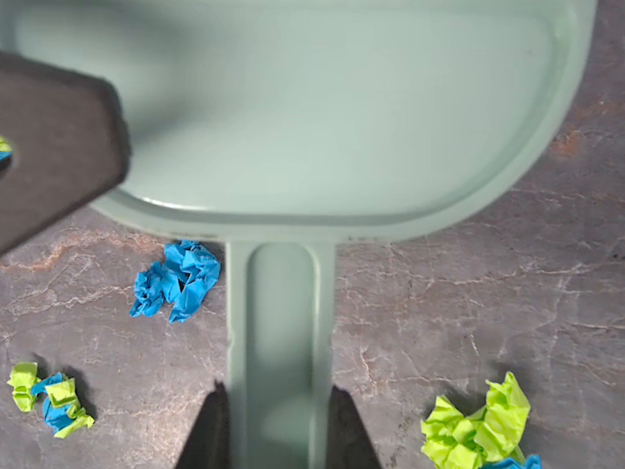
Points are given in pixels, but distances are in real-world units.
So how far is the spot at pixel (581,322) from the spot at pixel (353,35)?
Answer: Roughly 18 cm in a straight line.
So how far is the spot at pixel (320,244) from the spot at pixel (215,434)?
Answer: Roughly 4 cm in a straight line.
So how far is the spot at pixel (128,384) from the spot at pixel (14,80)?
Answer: Roughly 25 cm in a straight line.
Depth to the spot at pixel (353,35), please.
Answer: Roughly 8 cm.
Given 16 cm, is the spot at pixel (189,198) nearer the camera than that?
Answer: yes
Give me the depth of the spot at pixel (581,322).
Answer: Depth: 21 cm.
